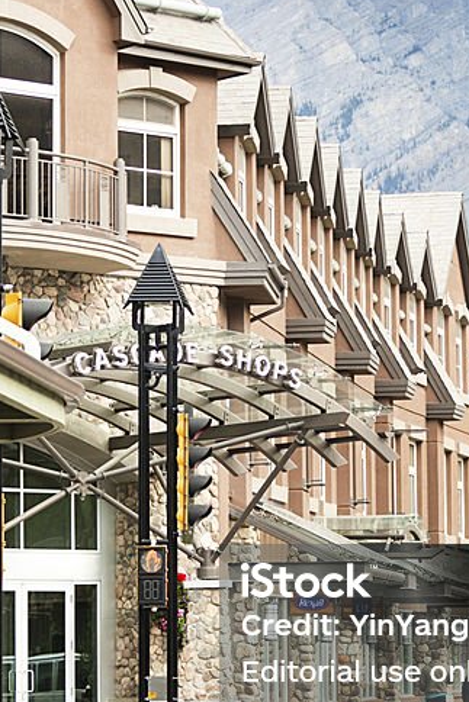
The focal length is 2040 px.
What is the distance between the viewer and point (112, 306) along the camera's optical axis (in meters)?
35.4

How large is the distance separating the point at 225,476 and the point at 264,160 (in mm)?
9249

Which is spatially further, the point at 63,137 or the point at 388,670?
the point at 63,137

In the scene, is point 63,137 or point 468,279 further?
point 468,279

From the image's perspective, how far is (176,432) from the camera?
89.4 ft

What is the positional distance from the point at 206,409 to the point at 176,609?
8.11 metres

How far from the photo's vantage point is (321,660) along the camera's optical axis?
79.2 ft

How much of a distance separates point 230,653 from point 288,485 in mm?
13747

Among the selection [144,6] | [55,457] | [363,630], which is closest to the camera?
[363,630]

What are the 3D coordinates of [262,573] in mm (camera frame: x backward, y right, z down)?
(-24648, 333, 2697)

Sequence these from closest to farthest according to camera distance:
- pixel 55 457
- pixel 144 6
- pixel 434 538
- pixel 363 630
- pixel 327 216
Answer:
pixel 363 630 < pixel 55 457 < pixel 144 6 < pixel 327 216 < pixel 434 538

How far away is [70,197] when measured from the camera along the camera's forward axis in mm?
34749

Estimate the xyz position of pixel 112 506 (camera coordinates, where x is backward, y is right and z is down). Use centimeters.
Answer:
(-3647, -217, 279)

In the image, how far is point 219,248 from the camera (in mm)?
37949

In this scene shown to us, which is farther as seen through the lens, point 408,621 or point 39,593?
point 39,593

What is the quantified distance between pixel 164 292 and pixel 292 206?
2244 cm

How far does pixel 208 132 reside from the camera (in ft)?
125

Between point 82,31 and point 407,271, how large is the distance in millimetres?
25741

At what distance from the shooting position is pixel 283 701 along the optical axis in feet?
127

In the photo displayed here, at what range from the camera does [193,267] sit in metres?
36.7

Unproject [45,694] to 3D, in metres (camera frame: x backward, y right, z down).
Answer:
(-35.54, -3.28, 5.97)

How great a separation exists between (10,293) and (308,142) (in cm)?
3182

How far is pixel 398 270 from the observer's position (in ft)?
196
